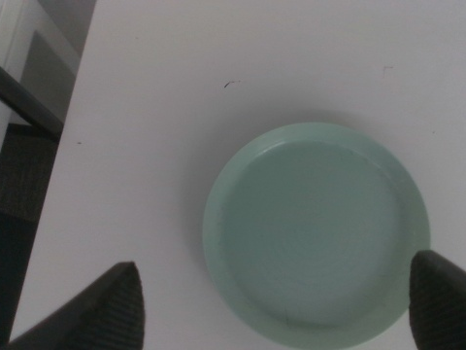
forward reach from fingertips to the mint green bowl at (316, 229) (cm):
24
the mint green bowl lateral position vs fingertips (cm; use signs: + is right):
+4
